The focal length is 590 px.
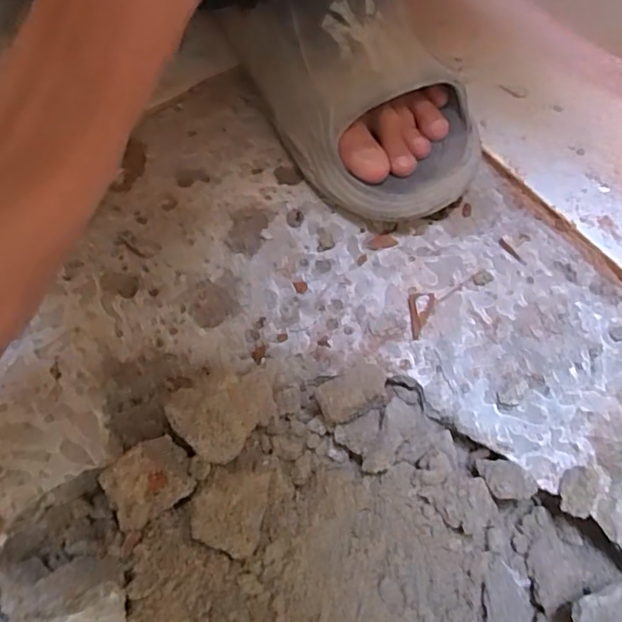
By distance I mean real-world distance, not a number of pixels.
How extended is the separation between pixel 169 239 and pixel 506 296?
21.9 centimetres

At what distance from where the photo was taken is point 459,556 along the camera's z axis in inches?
11.98

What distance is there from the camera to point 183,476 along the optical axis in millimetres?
296

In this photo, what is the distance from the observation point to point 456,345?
0.351 m

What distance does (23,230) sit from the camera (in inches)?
7.84

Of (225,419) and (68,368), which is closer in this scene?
(225,419)

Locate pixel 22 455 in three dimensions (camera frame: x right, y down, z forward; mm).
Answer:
(-153, 77, 319)

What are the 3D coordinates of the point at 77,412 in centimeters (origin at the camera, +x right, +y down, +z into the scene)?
(-12.9, 5.6, 33.1)

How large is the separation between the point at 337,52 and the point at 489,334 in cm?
19.6

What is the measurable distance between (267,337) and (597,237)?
22.8 cm

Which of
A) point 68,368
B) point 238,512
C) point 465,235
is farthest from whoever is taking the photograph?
point 465,235

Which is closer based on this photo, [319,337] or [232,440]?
[232,440]

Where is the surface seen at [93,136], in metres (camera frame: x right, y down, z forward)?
(-0.074, -0.060, 0.209)

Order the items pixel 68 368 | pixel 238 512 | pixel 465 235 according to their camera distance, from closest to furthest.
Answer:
pixel 238 512
pixel 68 368
pixel 465 235

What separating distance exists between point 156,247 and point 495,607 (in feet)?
0.943

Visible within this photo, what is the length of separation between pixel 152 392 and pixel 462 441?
0.596 feet

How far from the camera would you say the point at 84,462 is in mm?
317

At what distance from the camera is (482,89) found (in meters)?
0.448

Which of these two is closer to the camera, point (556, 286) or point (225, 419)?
point (225, 419)

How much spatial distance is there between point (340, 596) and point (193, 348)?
16.1 centimetres

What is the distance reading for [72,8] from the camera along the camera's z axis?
21.7cm

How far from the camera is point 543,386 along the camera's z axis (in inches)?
13.29

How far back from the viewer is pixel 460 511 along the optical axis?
0.976 feet
